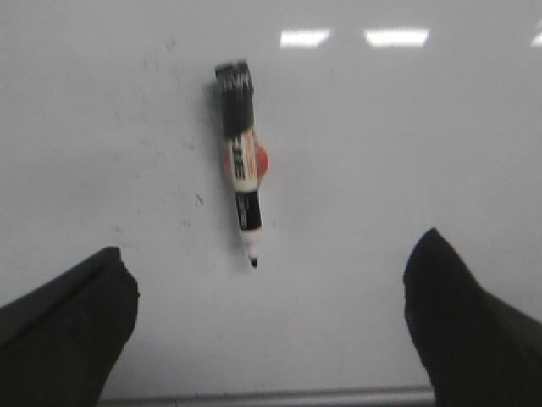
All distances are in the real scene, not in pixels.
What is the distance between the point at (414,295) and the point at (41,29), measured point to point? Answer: 10.4 inches
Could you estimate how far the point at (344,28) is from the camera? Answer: 10.4 inches
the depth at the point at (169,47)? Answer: 10.4 inches
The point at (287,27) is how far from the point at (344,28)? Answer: 1.4 inches
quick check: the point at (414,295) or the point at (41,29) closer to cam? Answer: the point at (414,295)
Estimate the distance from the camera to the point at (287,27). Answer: 10.3 inches
